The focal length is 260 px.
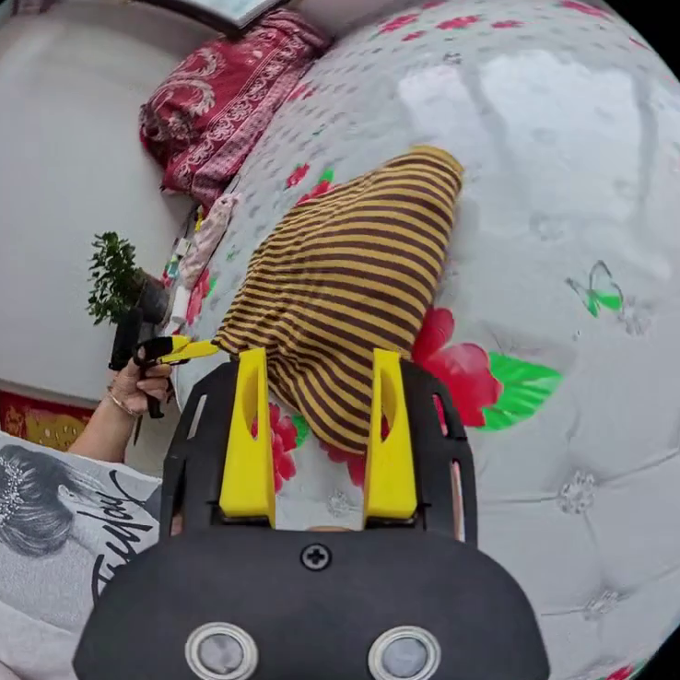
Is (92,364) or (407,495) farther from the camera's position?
(92,364)

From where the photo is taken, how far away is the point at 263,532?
0.044 metres

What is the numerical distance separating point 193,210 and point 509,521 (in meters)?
1.571

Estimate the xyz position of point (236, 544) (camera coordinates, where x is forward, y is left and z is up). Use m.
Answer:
(0.041, 0.021, -0.043)

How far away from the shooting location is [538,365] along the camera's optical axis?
14.7 centimetres

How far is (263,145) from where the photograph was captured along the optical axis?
0.727 metres

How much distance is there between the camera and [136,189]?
904 mm

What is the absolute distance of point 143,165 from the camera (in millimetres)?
878

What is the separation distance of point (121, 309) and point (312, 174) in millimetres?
809

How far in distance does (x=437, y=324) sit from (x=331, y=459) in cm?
15.5

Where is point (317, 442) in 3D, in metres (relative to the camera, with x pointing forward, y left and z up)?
(0.246, 0.021, -0.103)

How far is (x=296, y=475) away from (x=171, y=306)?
2.909 feet

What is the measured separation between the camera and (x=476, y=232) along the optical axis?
0.664 feet

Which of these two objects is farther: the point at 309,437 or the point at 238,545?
the point at 309,437

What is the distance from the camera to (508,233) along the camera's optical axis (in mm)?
184

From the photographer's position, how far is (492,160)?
208 mm

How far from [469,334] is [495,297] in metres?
0.035

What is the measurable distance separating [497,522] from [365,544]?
15.4 centimetres

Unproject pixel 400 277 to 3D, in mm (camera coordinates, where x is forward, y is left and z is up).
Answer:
(183, -44, 45)

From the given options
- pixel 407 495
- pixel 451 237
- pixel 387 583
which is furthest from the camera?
pixel 451 237

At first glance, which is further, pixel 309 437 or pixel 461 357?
pixel 309 437

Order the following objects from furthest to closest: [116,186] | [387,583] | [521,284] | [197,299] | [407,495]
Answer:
[116,186] > [197,299] > [521,284] > [407,495] > [387,583]

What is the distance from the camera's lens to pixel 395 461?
0.069 m
